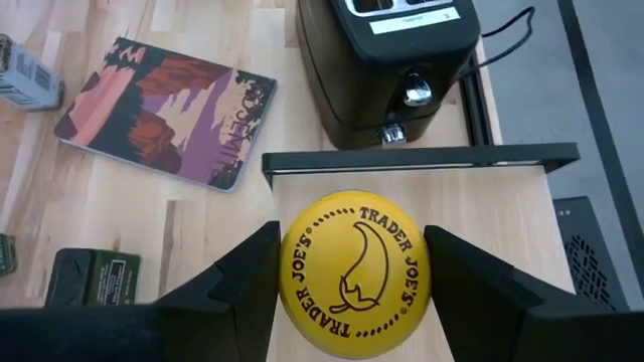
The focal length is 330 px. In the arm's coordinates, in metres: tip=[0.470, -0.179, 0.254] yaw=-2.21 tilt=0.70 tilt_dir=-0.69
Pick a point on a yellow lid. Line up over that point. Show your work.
Yellow lid: pixel (354, 274)
Where the gripper would land: (355, 238)
Gap right in the image ≈ -0.002 m
Gap up in the image ≈ -0.013 m
Image right, in the arm's axes = (cos(yaw), sin(yaw)) = (cos(-2.21), sin(-2.21)) = (-0.597, -0.803)
Image up, in the arm's axes = (-sin(yaw), cos(yaw)) = (0.803, -0.597)
Move = gap right · image right + gap up · image up = -0.002 · (-0.597, -0.803) + (-0.013) · (0.803, -0.597) = (-0.009, 0.009) m
Goal = tip + move = (0.470, -0.179) + (-0.009, 0.009) = (0.461, -0.170) m
Length of the move = √((-0.009)² + 0.009²) = 0.013 m
Already lined up (within 0.02 m)? 0.013 < 0.02, so yes
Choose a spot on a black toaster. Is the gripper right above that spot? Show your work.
Black toaster: pixel (387, 60)
Where the gripper would land: (355, 238)
Gap right in the image ≈ 0.043 m
Gap up in the image ≈ 0.153 m
Image right, in the arm's axes = (cos(yaw), sin(yaw)) = (cos(-2.21), sin(-2.21)) = (-0.597, -0.803)
Image up, in the arm's axes = (-sin(yaw), cos(yaw)) = (0.803, -0.597)
Move = gap right · image right + gap up · image up = 0.043 · (-0.597, -0.803) + 0.153 · (0.803, -0.597) = (0.097, -0.126) m
Goal = tip + move = (0.470, -0.179) + (0.097, -0.126) = (0.567, -0.305) m
Length of the move = √(0.097² + (-0.126)²) = 0.159 m
Lined up (within 0.02 m)? 0.159 ≥ 0.02, so no
